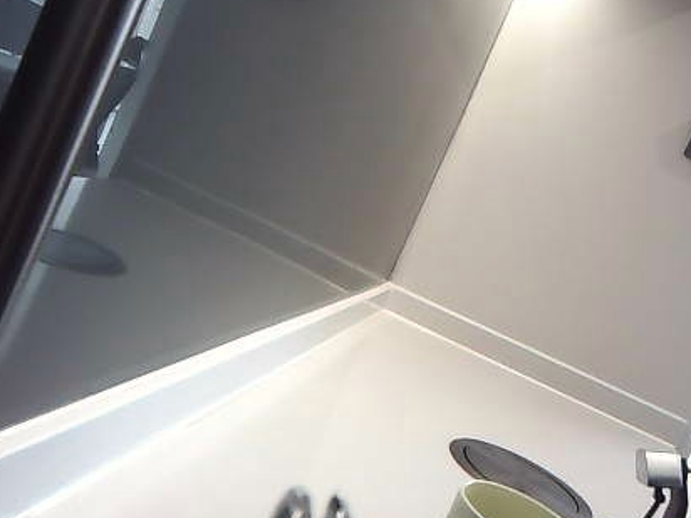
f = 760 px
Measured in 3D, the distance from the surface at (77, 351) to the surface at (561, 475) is 63.4 cm.
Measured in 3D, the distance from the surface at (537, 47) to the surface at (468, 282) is 44.7 cm.
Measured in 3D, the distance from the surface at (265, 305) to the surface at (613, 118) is 81.7 cm.
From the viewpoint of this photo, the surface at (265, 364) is 80.9 cm away.
